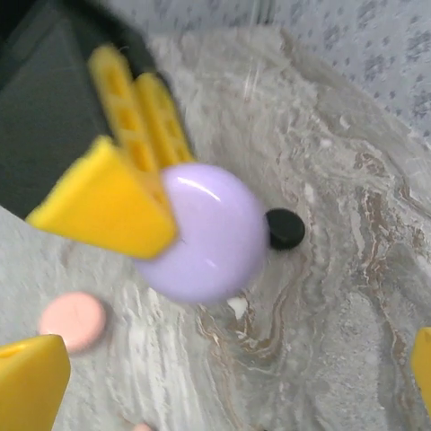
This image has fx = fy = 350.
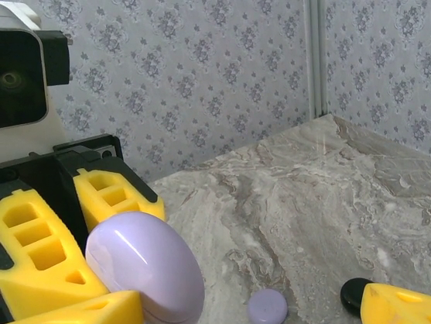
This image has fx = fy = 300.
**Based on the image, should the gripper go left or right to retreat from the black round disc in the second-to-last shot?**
left

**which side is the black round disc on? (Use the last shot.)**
right

